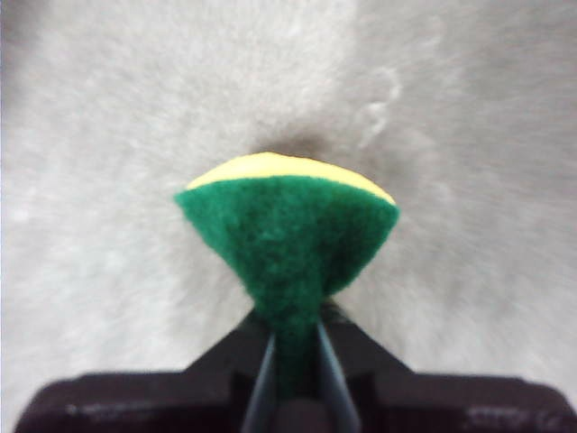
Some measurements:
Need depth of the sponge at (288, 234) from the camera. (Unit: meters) 0.099 meters
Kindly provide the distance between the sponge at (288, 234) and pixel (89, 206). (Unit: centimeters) 9.1 centimeters
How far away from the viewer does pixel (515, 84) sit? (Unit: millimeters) 142 millimeters
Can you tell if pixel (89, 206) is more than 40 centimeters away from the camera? No
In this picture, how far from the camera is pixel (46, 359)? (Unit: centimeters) 15.6 centimeters
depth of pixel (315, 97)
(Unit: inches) 5.6 inches
